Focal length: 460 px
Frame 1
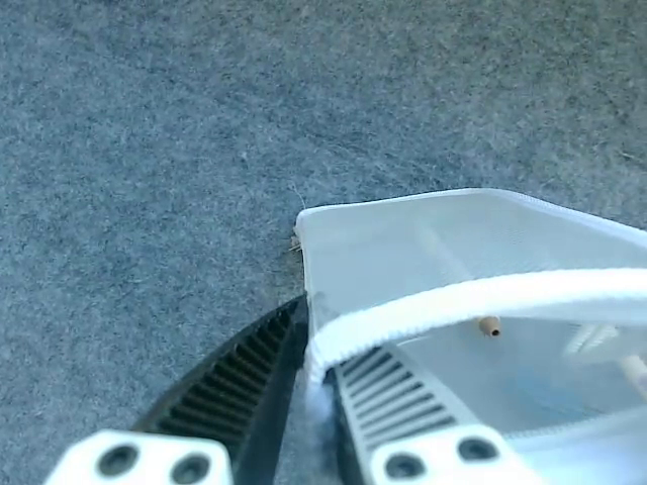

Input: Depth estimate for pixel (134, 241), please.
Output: ~9.8 inches
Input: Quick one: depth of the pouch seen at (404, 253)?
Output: ~9.5 inches
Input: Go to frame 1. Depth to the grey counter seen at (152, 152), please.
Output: ~10.1 inches
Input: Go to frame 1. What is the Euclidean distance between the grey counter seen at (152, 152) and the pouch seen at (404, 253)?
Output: ~5.9 inches
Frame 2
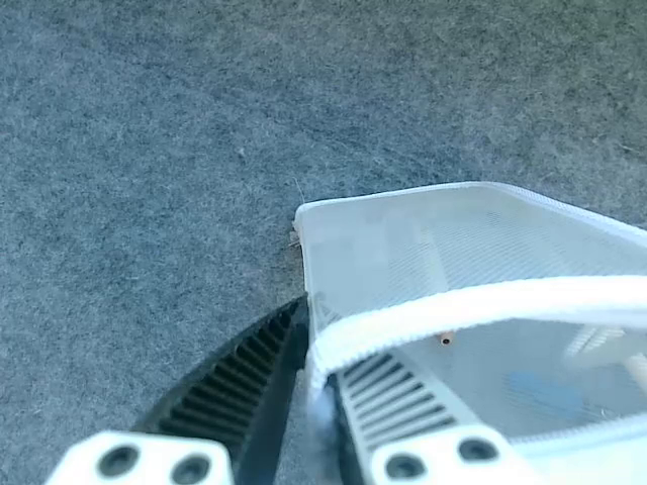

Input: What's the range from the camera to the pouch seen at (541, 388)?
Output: ~8.7 inches
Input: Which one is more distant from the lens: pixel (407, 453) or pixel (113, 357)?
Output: pixel (113, 357)
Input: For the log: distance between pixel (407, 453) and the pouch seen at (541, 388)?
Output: ~7.0 inches
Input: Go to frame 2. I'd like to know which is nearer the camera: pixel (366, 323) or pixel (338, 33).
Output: pixel (366, 323)
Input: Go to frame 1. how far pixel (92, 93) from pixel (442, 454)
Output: ~10.5 inches
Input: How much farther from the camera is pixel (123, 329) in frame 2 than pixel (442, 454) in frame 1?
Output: 6.7 inches
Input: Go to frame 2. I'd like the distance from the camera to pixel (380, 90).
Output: ~10.1 inches
